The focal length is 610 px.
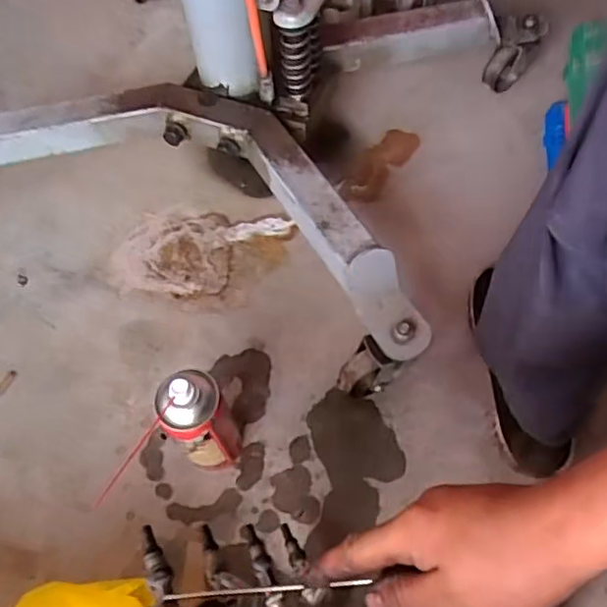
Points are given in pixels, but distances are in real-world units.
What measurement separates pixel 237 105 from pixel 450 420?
47.6 centimetres

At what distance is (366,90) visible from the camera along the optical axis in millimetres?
903

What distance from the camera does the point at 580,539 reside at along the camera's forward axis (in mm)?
284

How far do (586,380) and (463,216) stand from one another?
39.2 centimetres

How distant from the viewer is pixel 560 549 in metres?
0.288

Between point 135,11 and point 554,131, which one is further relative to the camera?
point 135,11

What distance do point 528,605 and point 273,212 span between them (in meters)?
0.659

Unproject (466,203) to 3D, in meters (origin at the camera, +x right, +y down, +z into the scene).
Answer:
(0.240, -0.147, 0.901)

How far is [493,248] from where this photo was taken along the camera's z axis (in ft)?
2.804

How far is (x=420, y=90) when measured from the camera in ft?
3.025

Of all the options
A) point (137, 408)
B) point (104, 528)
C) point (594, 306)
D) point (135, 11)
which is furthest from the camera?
point (135, 11)

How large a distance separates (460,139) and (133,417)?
2.053 ft

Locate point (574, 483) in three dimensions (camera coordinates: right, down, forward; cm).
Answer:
(13.2, 8.8, 29.7)

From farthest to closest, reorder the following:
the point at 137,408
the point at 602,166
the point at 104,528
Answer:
the point at 137,408 > the point at 104,528 > the point at 602,166

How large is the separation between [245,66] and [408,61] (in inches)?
10.14

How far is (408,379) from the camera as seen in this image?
29.52 inches

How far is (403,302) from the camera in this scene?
2.258 feet

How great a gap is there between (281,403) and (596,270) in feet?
1.334

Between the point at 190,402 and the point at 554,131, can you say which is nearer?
the point at 190,402

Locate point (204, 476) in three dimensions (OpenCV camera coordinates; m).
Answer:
(-0.113, 0.198, 0.696)

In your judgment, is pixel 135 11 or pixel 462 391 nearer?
pixel 462 391

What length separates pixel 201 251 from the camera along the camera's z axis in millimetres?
844

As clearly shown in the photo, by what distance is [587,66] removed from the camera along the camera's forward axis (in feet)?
2.278
